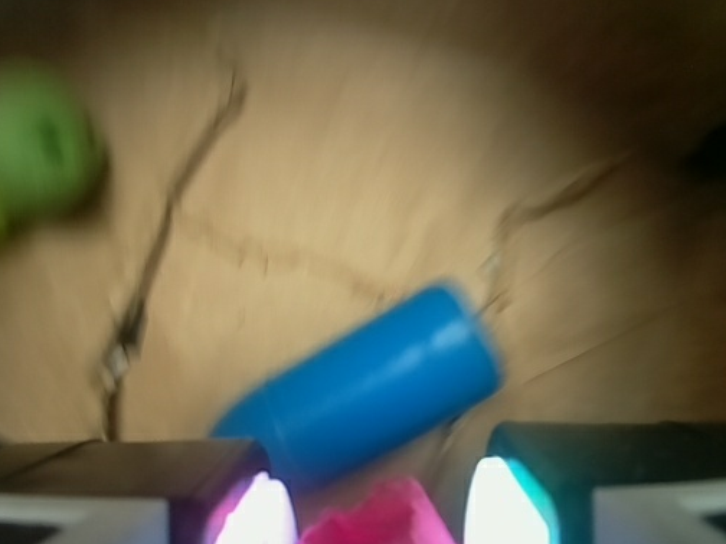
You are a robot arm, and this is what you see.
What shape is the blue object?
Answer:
The blue object is roughly a cylinder with one tapered end.
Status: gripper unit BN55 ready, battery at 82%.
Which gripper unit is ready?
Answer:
Unit BN55
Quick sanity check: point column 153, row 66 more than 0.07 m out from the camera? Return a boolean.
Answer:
true
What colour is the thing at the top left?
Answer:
The thing at the top left is green.
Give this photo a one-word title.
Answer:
Cracks
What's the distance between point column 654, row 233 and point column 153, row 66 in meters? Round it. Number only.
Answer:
0.17
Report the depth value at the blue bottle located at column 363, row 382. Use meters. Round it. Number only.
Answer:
0.11
